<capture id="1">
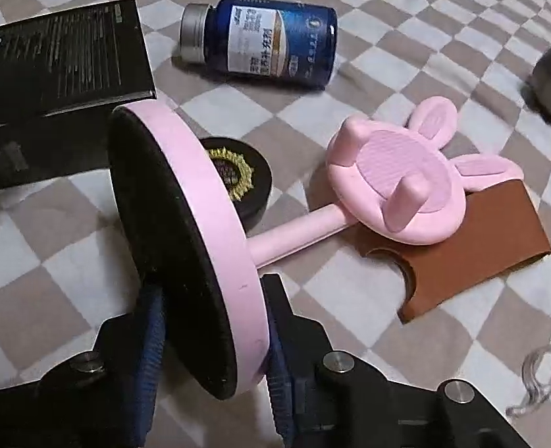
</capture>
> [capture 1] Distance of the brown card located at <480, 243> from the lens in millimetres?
Approximately 180 mm.
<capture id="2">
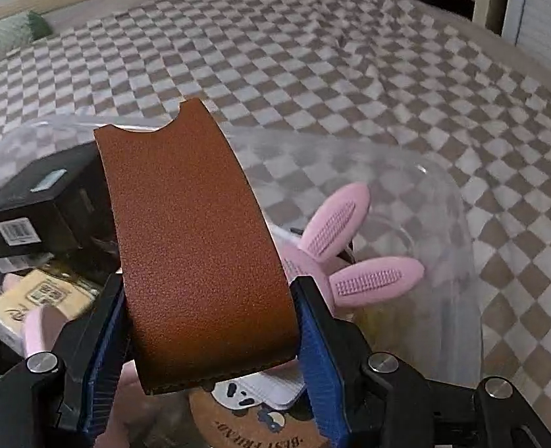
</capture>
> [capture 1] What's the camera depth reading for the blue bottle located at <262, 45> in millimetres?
Around 211 mm.
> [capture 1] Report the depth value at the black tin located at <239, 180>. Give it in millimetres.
Looks like 179 mm.
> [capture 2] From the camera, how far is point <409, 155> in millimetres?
Around 265 mm.
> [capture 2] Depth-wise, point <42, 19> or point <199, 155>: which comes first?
The closer one is point <199, 155>.
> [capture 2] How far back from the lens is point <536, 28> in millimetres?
679 mm, roughly.
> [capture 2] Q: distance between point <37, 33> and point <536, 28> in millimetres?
I'd say 1280 mm.
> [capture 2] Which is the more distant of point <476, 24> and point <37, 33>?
Point <37, 33> is more distant.
